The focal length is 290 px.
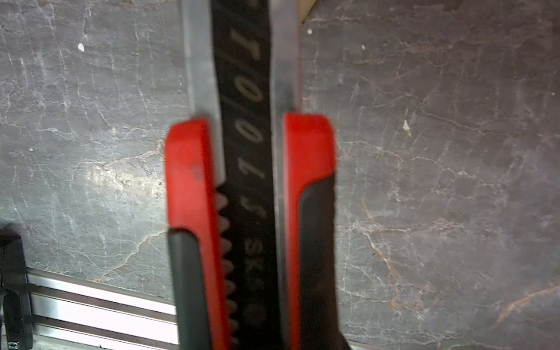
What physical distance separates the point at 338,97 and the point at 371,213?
0.091 m

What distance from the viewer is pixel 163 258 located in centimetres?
23.9

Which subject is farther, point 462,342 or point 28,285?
point 462,342

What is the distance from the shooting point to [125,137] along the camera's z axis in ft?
0.694

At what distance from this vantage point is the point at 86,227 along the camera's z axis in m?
0.227

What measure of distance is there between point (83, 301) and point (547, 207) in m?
0.396

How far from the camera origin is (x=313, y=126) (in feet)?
0.173

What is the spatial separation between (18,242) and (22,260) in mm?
15

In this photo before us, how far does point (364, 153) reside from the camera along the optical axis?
8.94 inches

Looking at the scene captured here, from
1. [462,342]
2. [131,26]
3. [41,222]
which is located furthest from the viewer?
[462,342]

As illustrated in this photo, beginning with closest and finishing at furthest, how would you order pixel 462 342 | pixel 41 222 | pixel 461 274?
pixel 41 222
pixel 461 274
pixel 462 342

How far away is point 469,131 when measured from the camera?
22.8 centimetres

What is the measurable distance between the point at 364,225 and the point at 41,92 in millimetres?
258

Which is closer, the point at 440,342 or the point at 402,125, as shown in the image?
the point at 402,125

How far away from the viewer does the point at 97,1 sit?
0.188 meters

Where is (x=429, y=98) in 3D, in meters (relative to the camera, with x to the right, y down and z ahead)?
(0.107, -0.051, 0.220)

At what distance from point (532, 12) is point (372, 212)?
16.4 cm

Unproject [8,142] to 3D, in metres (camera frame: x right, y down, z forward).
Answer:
(-0.201, -0.022, 0.206)

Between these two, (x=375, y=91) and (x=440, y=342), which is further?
(x=440, y=342)

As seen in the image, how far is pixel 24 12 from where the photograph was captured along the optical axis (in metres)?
0.187

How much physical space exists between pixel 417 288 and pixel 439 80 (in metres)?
0.163

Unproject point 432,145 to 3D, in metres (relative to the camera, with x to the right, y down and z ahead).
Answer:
(0.115, -0.020, 0.229)

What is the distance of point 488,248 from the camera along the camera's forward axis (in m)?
0.256
